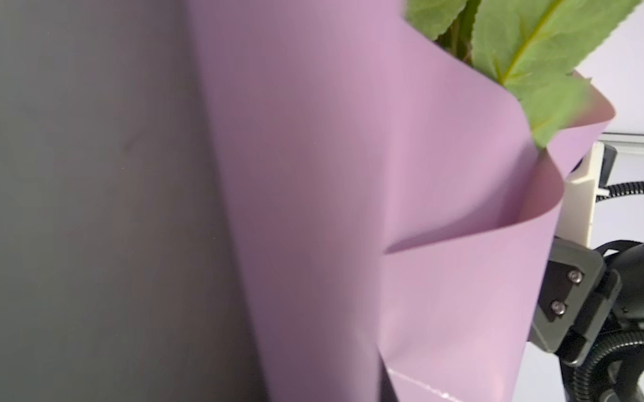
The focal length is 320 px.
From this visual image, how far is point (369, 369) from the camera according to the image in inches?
2.87

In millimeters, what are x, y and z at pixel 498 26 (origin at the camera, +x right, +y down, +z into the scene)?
(45, -41, 74)

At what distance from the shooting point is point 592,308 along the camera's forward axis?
0.631 ft

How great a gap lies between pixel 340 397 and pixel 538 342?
17.6 centimetres

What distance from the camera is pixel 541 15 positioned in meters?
0.072

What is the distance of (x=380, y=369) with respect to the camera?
74 mm

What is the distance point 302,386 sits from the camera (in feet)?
0.239

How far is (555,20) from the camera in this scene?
0.238 ft

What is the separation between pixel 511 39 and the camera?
0.076 meters

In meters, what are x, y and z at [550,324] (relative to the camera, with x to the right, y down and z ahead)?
(0.137, 0.068, 0.187)

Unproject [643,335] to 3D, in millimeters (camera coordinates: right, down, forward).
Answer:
(245, 95, 233)

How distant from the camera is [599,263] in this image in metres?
0.182

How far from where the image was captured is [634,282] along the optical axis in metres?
0.229
